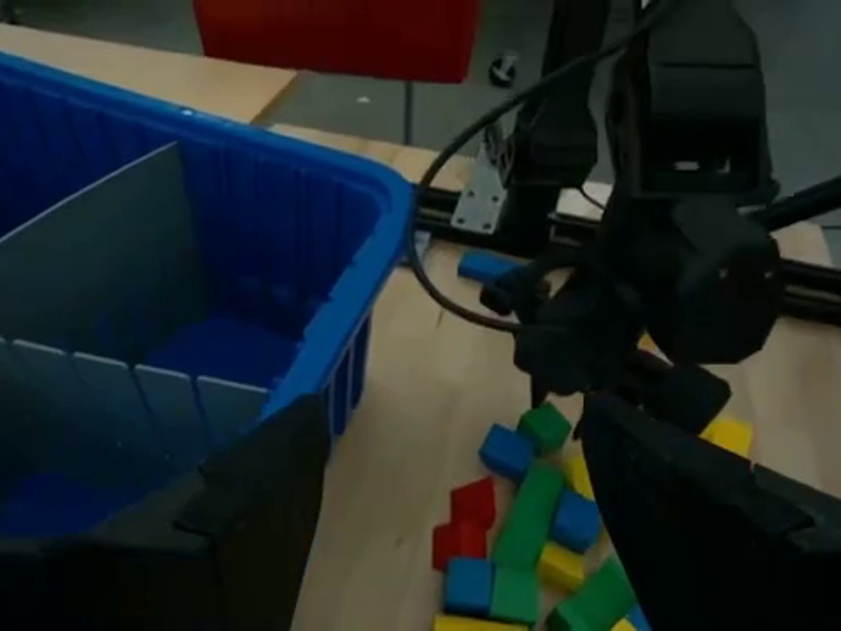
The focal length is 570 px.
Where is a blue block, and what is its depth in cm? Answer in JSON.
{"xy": [508, 447], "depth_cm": 45.7}
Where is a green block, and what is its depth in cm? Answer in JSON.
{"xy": [544, 423], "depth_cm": 46.7}
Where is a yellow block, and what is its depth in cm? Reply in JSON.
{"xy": [559, 563], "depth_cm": 39.6}
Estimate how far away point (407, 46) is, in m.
1.03
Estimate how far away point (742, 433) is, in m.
0.47
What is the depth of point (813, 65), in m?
2.68
